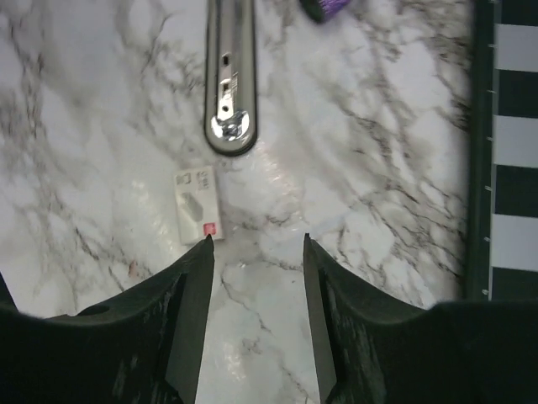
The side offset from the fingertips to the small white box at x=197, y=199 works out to 49 mm to the left.
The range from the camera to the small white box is 248 mm.
